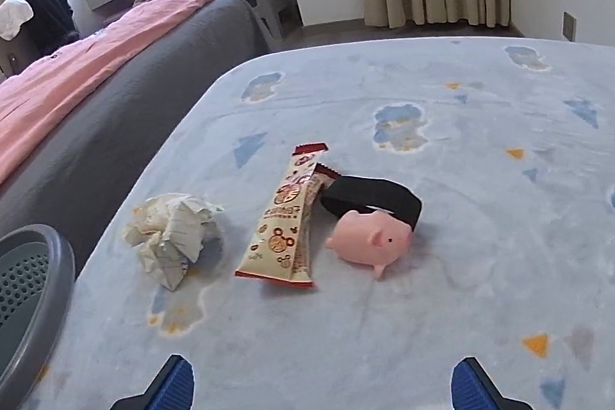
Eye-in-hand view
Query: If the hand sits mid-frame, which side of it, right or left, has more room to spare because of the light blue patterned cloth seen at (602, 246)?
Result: left
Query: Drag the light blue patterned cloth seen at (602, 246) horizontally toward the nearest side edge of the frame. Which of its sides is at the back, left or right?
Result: left
